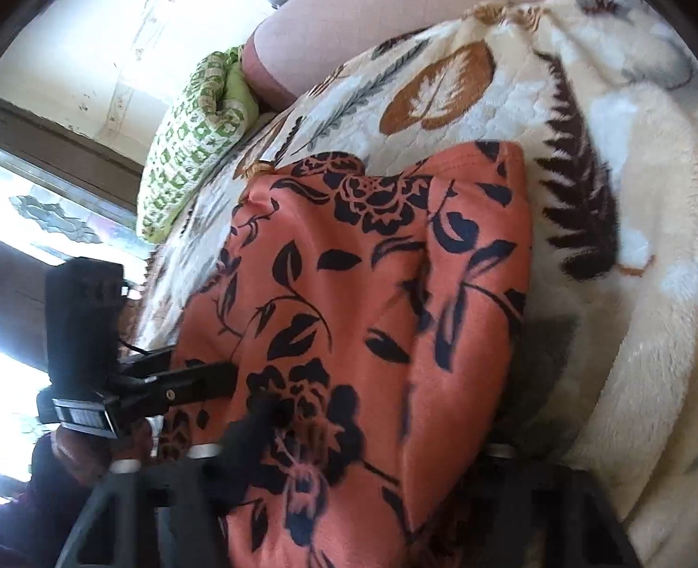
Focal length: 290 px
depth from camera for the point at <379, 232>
I'd estimate 4.9 inches.

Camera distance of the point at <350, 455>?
It's 3.0 inches away.

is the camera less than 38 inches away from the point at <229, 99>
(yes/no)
Yes.

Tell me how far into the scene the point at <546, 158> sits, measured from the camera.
The point at <546, 158> sits about 5.2 inches away.

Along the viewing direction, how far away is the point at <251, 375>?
Its depth is about 4.9 inches.

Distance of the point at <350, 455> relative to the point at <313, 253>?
About 3.5 inches apart.

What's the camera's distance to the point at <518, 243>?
Its depth is about 3.1 inches.

